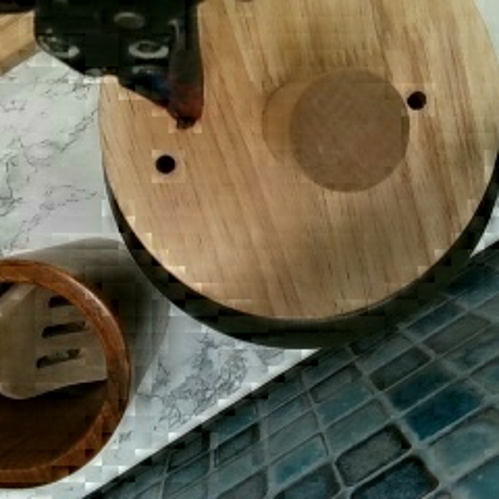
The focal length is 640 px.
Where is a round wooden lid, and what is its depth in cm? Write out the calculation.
Pixel: (298, 202)
Opposite edges: (104, 160), (495, 160)
Span in pixels = 495 - 104 = 391 px
Real span: about 14.2 cm
Distance = focal length * real span / span in pixels = 640 * 14.2 / 391 = 23.2 cm
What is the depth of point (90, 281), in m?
0.26
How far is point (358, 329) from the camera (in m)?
0.26
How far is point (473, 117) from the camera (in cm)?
23.1
